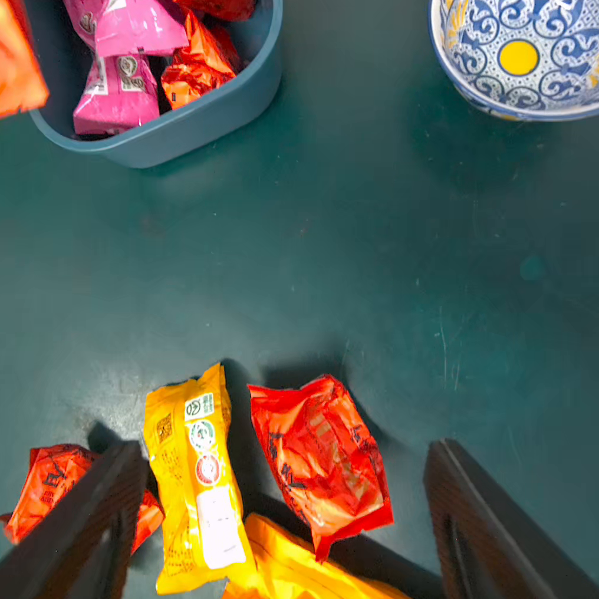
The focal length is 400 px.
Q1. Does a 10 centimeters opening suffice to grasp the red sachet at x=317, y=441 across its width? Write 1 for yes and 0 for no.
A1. 1

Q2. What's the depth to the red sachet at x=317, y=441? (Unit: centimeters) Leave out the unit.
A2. 22.5

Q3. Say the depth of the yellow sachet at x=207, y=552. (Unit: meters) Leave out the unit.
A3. 0.218

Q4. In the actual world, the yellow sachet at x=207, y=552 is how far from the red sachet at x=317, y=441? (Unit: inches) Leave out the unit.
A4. 3.2

